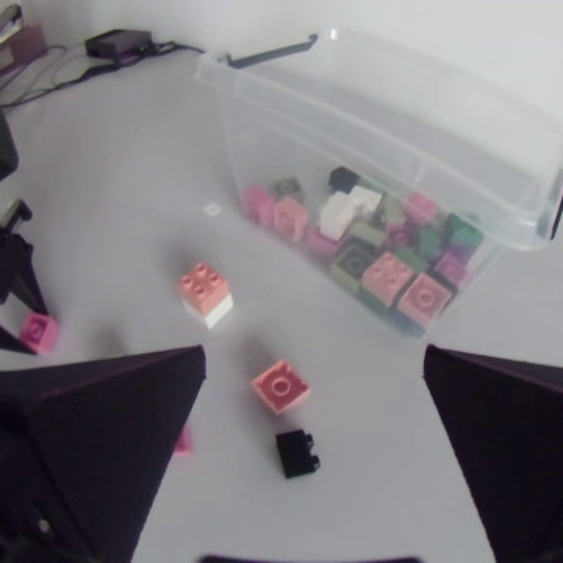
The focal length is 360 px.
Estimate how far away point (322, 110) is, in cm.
19.3
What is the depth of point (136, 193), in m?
0.395
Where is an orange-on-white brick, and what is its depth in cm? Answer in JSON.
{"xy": [205, 293], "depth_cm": 26.8}
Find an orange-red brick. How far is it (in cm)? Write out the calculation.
Location: (282, 388)
Endpoints: (263, 401), (298, 374)
Span in the image = √((298 − 263)² + (401 − 374)²) = 44 px
Real span ≈ 3.3 cm
Distance from the camera = focal length × real span / span in the image = 360 × 3.3 / 44 = 27.0 cm
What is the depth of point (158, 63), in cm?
69.8
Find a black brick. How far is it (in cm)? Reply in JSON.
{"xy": [296, 454], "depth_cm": 20.8}
